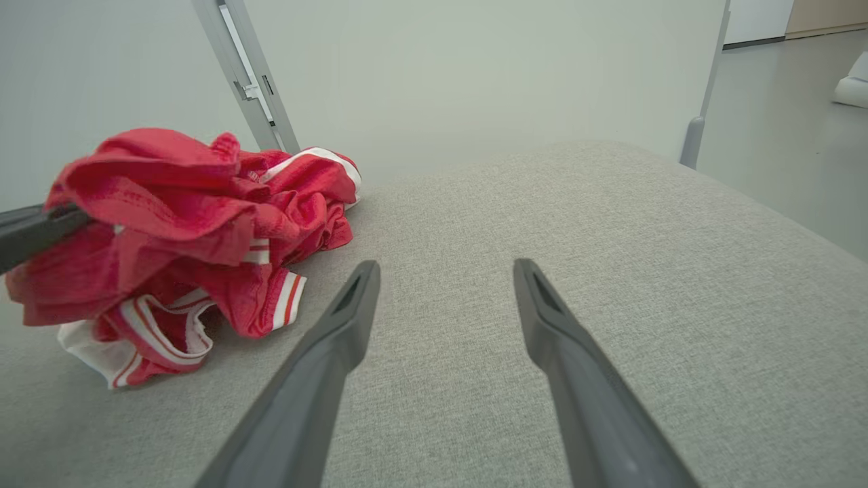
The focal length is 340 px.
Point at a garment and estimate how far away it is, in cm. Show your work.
Position in the image: (184, 237)
Endpoints: (72, 163), (295, 319)
Apparent size = sqrt((295 - 72)^2 + (319 - 163)^2) = 272 px
Actual size: about 14.6 cm
Depth = focal length * actual size / apparent size = 340 * 14.6 / 272 = 18.2 cm
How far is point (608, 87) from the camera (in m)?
0.731
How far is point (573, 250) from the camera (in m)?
0.270
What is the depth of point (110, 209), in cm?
14.4
